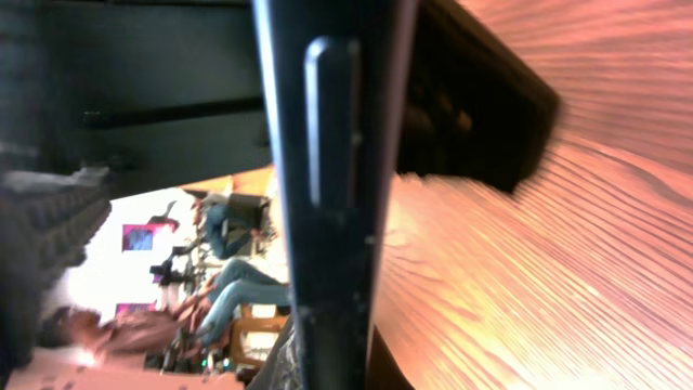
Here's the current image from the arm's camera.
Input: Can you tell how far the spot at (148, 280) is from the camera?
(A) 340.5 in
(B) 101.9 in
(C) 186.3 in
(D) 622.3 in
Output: B
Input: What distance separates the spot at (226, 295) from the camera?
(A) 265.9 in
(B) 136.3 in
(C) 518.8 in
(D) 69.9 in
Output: D
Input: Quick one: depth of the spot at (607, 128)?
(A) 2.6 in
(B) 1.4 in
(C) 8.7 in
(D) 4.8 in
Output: C
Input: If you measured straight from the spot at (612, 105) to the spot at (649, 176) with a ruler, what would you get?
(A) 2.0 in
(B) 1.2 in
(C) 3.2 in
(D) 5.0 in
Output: A
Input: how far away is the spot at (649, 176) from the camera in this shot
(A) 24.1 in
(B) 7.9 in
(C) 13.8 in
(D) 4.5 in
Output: B
